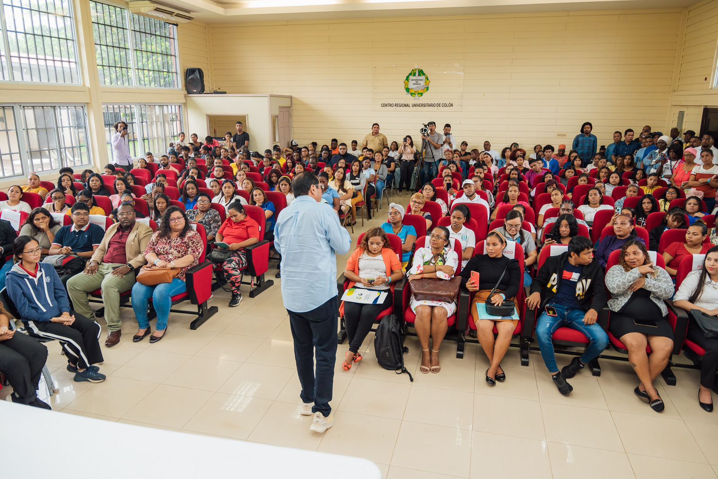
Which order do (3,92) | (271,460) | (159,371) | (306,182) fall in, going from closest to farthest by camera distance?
1. (271,460)
2. (306,182)
3. (159,371)
4. (3,92)

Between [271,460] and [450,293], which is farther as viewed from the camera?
[450,293]

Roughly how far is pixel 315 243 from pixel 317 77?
1112cm

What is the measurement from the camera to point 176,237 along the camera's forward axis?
4.35 metres

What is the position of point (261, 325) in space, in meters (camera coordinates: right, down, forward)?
(-0.93, 0.82, 4.47)

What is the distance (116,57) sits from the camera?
10219 millimetres

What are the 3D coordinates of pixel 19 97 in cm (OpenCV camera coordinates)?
(-565, -237, 782)

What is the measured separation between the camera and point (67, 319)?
3410 mm

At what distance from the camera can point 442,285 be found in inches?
146

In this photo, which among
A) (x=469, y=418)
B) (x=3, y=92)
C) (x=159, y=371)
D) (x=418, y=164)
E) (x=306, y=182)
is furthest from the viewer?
(x=418, y=164)

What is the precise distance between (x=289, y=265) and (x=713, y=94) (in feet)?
31.1

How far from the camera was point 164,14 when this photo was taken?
10172 millimetres

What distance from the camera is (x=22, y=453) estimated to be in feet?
3.06

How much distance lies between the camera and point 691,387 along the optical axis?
3.48 m

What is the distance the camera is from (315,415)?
115 inches

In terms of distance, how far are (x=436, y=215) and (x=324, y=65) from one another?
8.59 metres

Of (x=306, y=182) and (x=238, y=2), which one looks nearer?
(x=306, y=182)

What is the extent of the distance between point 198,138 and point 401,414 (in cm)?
1101

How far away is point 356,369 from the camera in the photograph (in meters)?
3.70

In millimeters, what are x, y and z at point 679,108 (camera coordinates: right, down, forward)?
(6986, -2860, 10211)

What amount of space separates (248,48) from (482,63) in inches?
252

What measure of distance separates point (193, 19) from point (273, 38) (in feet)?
6.86

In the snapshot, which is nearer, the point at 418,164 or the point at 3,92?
the point at 3,92
